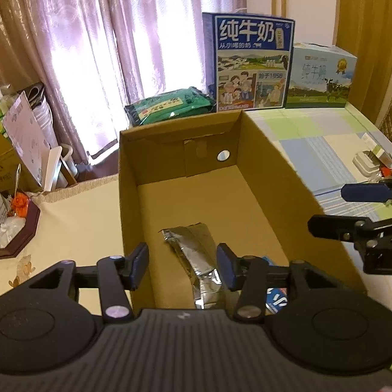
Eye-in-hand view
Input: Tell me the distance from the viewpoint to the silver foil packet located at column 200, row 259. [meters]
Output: ~0.308 meters.
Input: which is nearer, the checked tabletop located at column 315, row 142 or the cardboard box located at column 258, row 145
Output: The cardboard box.
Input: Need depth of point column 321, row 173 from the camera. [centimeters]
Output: ~44.4 centimeters.
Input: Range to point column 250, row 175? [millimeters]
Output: ~402 millimeters.
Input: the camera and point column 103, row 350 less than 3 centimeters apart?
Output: Nope.
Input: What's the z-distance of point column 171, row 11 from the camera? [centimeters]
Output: ~103.0 centimeters.
